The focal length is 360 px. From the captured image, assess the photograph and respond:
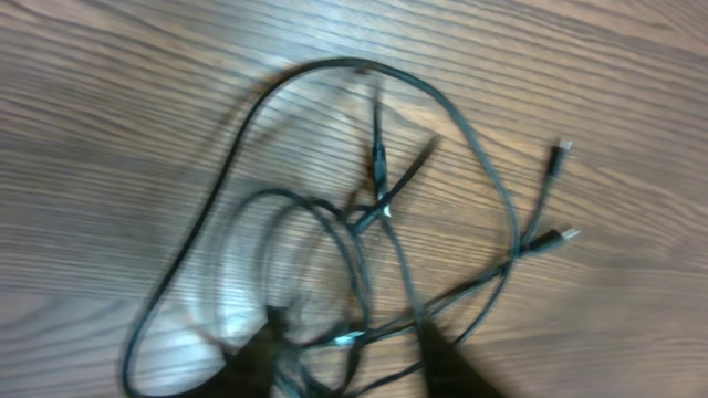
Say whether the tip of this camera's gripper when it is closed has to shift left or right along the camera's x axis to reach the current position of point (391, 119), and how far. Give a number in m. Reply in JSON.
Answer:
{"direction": "right", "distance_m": 0.025}

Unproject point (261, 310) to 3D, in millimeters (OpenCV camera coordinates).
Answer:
(-65, 77, 251)

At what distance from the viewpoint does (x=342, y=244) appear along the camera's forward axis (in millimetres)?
255

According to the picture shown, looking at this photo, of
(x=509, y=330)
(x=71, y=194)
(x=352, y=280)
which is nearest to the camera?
(x=71, y=194)

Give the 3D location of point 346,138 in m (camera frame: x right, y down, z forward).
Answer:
(-0.005, -0.039, 0.231)

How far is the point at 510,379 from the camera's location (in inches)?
14.38

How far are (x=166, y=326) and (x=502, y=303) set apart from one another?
0.273m

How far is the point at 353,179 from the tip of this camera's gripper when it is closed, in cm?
15.3

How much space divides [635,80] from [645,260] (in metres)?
0.195

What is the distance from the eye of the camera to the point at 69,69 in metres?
0.176

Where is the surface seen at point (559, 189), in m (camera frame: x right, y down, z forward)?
(0.173, -0.009, 0.303)

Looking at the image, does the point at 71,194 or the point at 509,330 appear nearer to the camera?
the point at 71,194

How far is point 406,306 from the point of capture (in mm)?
291

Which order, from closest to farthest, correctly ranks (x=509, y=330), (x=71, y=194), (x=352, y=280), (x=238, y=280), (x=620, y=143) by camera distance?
(x=71, y=194), (x=238, y=280), (x=352, y=280), (x=620, y=143), (x=509, y=330)

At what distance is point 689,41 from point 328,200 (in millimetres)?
327

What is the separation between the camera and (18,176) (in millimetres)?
183

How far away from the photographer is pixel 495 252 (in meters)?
0.302

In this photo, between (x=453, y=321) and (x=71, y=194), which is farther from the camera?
(x=453, y=321)

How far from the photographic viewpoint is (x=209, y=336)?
24.5 cm

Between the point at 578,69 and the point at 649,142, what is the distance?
117mm

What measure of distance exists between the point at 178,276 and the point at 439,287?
0.195 m

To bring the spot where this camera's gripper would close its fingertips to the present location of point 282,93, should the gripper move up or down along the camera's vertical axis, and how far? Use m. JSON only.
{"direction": "up", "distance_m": 0.096}

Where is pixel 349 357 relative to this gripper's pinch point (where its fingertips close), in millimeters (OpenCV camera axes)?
(-4, 94, 194)

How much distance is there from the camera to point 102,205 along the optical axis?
19.9 centimetres

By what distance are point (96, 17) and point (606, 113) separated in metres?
0.353

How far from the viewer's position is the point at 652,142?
0.319 m

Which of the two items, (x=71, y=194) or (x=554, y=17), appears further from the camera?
(x=554, y=17)
